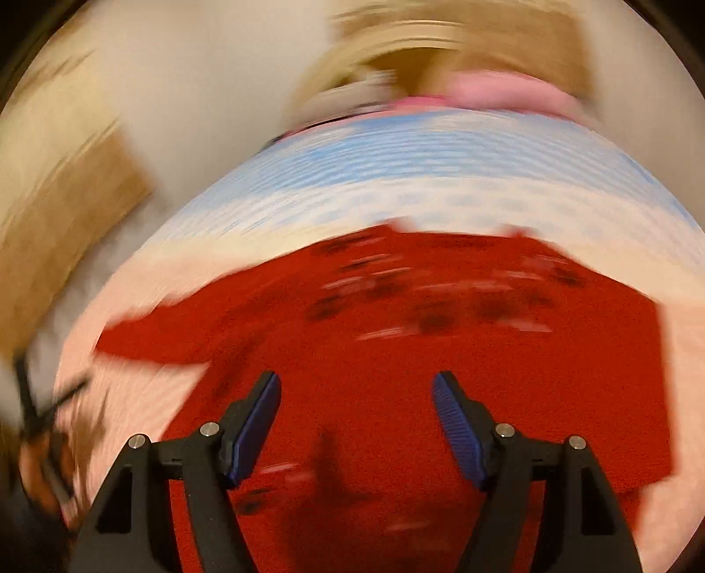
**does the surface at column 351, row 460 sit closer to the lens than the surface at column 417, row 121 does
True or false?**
true

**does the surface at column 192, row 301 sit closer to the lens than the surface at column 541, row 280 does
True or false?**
false

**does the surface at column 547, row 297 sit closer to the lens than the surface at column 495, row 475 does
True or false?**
false

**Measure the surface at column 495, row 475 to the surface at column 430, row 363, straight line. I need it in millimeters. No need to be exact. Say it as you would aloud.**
one hundred twenty-five millimetres

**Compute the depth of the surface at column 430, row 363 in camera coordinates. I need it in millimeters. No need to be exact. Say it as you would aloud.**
one hundred eighty millimetres

